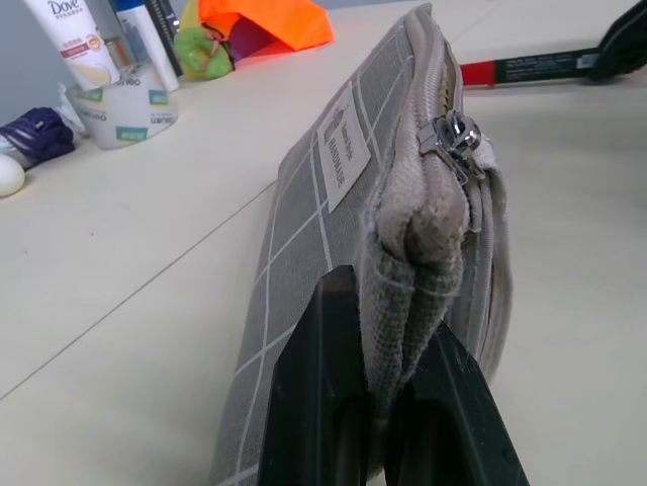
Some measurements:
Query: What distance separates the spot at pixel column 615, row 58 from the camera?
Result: 27.5 centimetres
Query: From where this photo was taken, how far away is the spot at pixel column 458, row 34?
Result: 45.7 centimetres
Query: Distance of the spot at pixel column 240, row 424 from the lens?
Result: 13.1 centimetres
